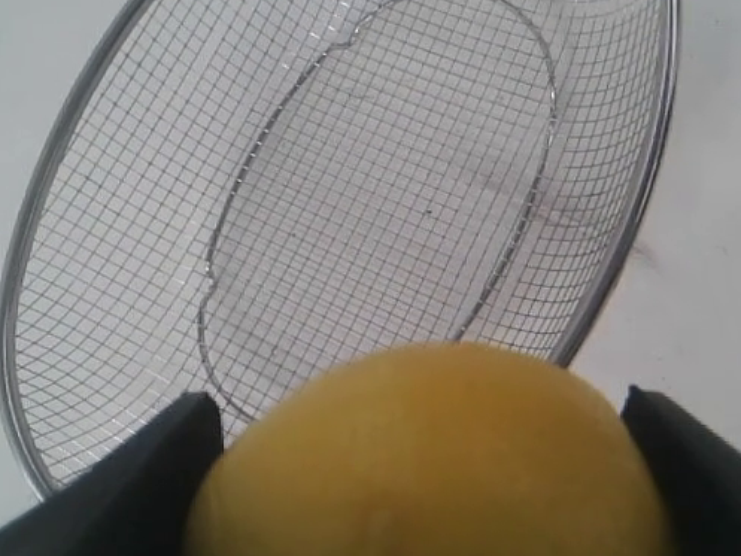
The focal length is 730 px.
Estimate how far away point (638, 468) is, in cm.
9.3
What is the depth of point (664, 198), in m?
0.295
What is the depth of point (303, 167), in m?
0.327
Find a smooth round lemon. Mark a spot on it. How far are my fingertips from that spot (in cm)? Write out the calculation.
Where the fingertips would meet: pixel (422, 444), depth ≈ 12.0 cm
Smooth round lemon: pixel (442, 491), depth ≈ 8.0 cm
Ahead = object depth - fingertip depth = 8.0 - 12.0 = -4.0 cm
Right of the fingertips ≈ 0.2 cm
Down from the fingertips ≈ -0.5 cm
Total distance = √(ahead² + right² + down²) = √((-4.0)² + 0.2² + (-0.5)²) = 4.0 cm
